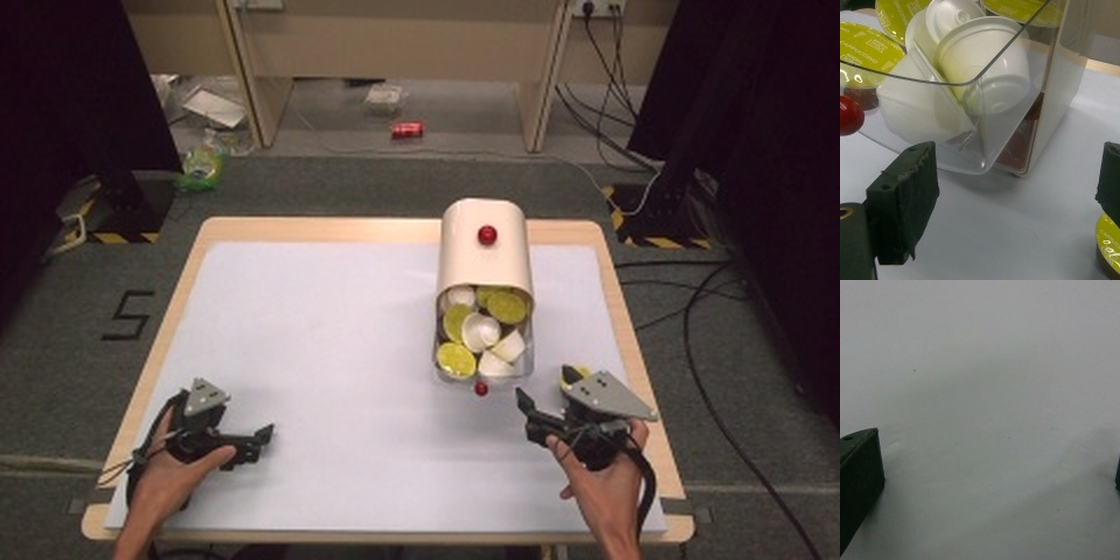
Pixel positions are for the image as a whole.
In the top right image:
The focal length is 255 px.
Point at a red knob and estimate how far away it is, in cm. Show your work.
Location: (840, 116)
Endpoints: (841, 96), (841, 135)
Apparent size = 135 − 96 = 39 px
Real size ≈ 1.7 cm
Distance from the camera = focal length × real size ÷ apparent size = 255 × 1.7 ÷ 39 = 11.1 cm
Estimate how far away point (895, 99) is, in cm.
10.9
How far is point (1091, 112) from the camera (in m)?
0.33
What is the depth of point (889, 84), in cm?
10.7
